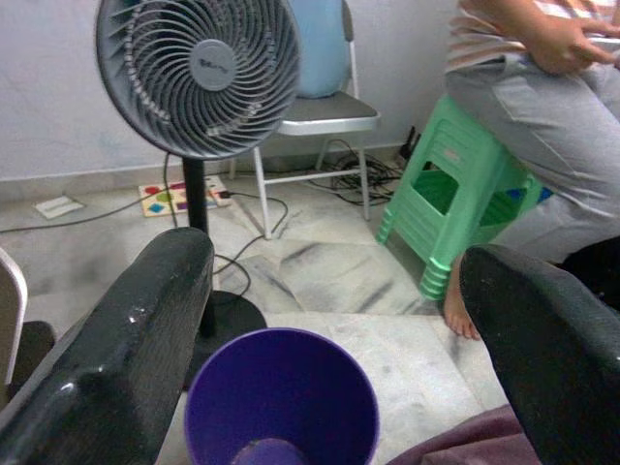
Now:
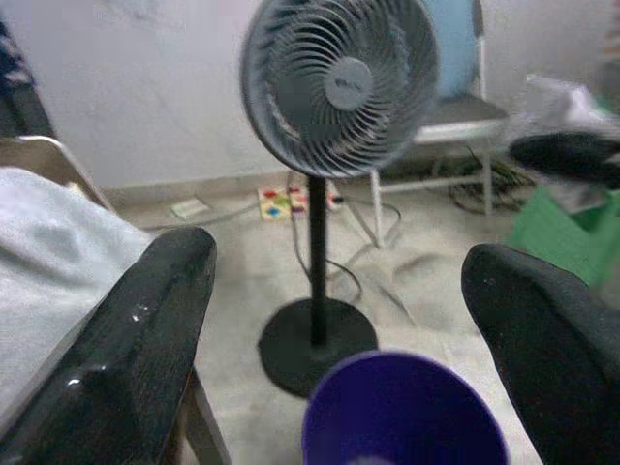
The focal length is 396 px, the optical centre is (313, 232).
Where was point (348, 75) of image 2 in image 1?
[212, 55]
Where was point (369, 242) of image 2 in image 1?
[257, 235]
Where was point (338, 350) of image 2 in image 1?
[227, 340]
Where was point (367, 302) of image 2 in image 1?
[256, 292]
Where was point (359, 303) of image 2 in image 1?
[249, 294]
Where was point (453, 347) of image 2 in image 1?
[338, 325]
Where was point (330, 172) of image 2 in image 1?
[202, 154]
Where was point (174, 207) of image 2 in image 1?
[39, 207]
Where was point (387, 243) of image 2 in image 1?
[275, 235]
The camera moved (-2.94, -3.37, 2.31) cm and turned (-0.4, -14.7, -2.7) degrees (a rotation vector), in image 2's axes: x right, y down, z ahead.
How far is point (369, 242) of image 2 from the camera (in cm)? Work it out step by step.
Match in image 1: (257, 235)
Lens distortion: small
Corrected for the turn = (257, 235) rotated by (0.4, 14.7, 2.7) degrees = (359, 232)
Shift in x = 359 - 369 = -10 px
Pixels from centre = 359 - 313 = 46 px
Depth = (focal length * move right - pixels from centre * move ahead) / shift = (396 * (-2.94) - 46 * 2.31) / (-10) = (-1164.24 - 106.26) / (-10) = -1270.5 / (-10) = 127.0 cm
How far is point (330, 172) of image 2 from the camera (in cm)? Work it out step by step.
Match in image 1: (202, 154)
Lens distortion: small
Corrected for the turn = (202, 154) rotated by (0.4, 14.7, 2.7) degrees = (310, 151)
Shift in y = 151 - 172 = -21 px
Pixels from centre = 151 - 232 = -81 px
Depth = (focal length * move down - pixels from centre * move ahead) / shift = (396 * (-3.37) - (-81) * 2.31) / (-21) = (-1334.52 - (-187.11)) / (-21) = -1147.41 / (-21) = 54.6 cm
